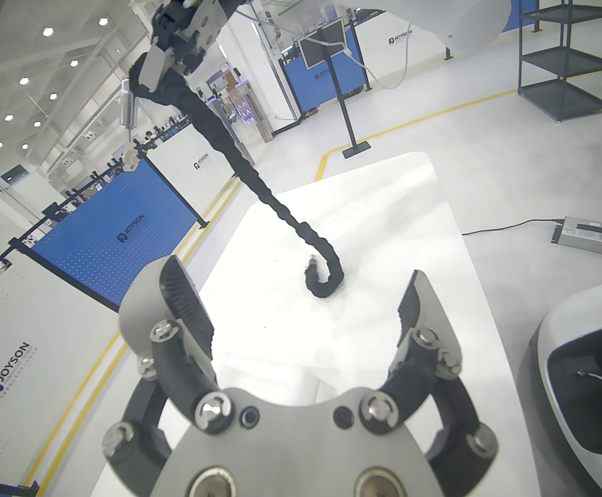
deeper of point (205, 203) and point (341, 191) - Point (205, 203)
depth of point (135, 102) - 25.0 centimetres
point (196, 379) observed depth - 6.9 centimetres
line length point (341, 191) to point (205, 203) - 315.5 centimetres
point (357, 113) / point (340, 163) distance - 140.9 centimetres
